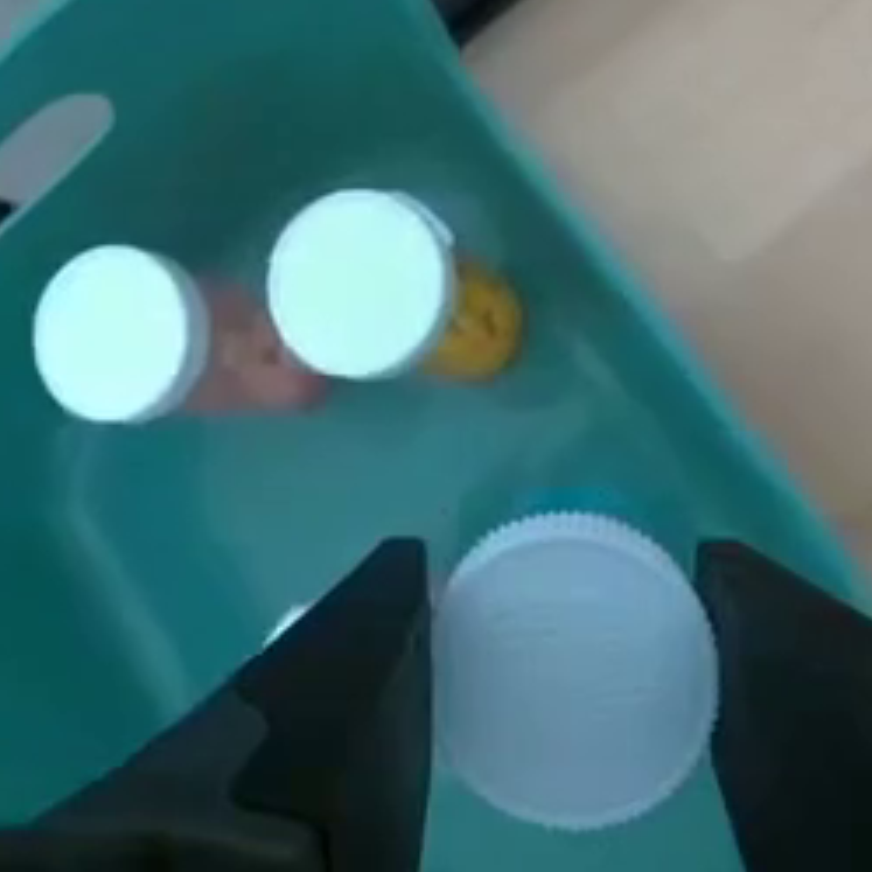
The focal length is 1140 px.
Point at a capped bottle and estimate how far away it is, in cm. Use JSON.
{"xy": [562, 674], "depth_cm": 9.7}
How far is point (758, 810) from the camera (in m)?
0.09
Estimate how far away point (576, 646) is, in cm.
9.6
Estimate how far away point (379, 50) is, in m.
0.17
